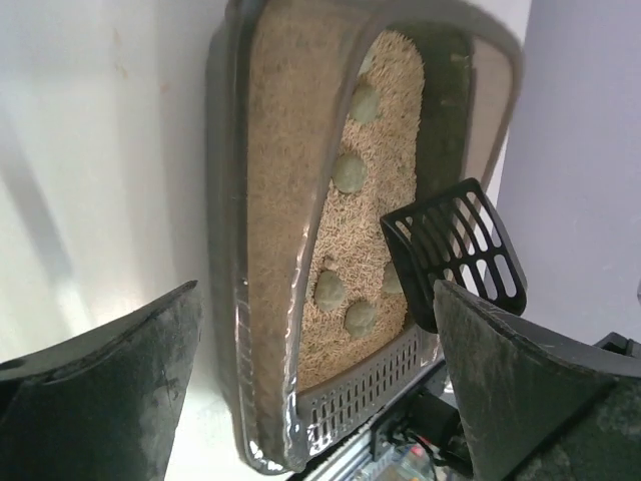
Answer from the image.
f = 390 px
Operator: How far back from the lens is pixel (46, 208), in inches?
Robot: around 8in
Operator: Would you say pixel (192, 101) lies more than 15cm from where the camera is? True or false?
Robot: true
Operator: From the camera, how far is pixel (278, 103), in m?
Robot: around 0.18m
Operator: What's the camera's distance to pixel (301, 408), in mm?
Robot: around 279mm
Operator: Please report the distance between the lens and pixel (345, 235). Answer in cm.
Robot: around 35cm
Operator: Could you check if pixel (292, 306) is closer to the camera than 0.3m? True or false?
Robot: true
